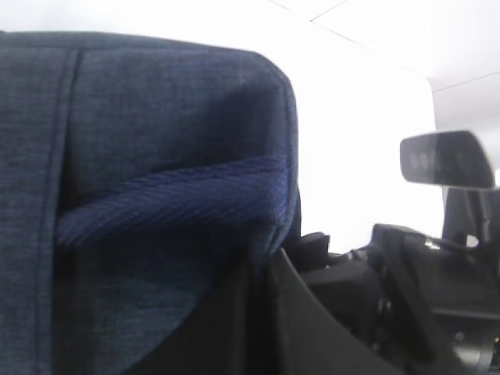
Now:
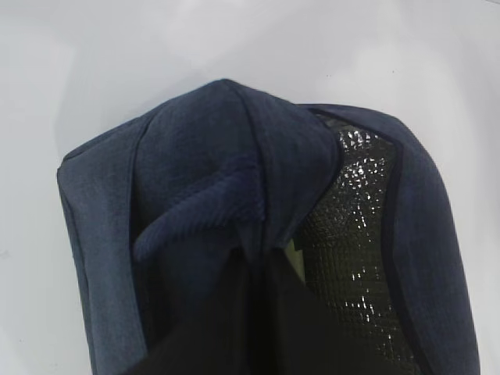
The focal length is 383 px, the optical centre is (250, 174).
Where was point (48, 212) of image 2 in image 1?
out of view
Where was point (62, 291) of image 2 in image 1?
out of view
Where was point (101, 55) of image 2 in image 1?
out of view
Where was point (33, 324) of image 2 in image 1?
out of view
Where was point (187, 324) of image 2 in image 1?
on the gripper
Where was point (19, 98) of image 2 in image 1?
out of view
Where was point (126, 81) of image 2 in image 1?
out of view
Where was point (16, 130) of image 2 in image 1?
out of view
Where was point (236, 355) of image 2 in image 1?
on the gripper
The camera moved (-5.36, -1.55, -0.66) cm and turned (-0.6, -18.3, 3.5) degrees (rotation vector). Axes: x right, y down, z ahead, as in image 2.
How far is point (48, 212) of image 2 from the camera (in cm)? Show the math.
In image 1: out of view, so can't triangulate
Estimated depth ~ 28.3 cm
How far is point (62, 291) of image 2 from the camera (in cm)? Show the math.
In image 1: out of view, so can't triangulate
Estimated depth ~ 27.9 cm
